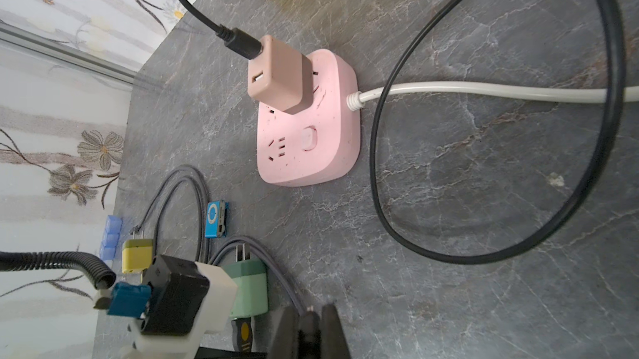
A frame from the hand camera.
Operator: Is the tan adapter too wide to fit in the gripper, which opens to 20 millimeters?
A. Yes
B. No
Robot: A. Yes
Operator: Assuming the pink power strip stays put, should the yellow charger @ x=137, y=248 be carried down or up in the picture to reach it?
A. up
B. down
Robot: A. up
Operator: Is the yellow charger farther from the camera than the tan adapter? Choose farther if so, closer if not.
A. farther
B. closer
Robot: A. farther
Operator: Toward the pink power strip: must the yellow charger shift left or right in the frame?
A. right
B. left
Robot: A. right
